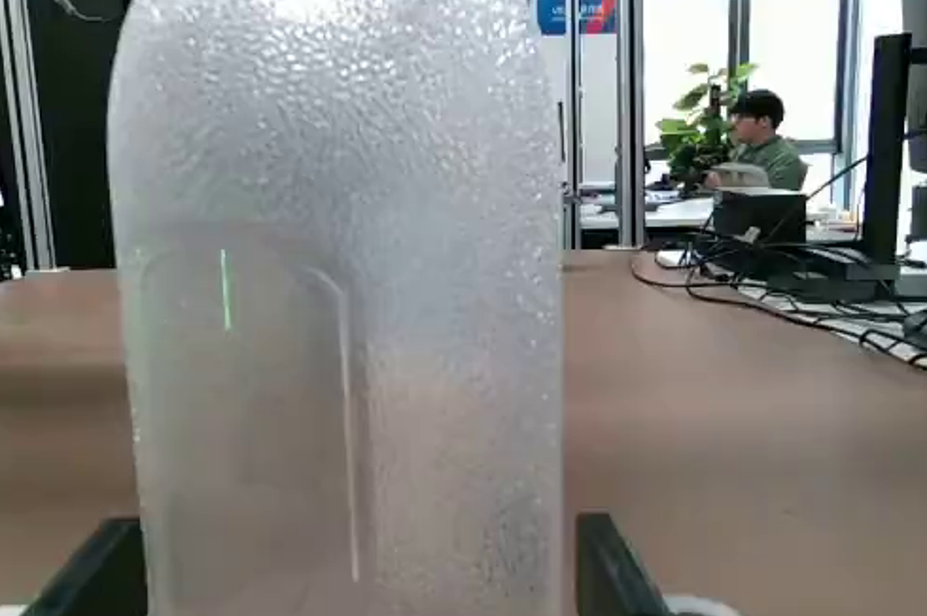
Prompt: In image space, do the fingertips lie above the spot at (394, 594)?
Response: yes

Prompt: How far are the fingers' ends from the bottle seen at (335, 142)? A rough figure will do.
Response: approx 9 cm

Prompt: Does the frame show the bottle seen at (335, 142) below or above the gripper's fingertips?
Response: above

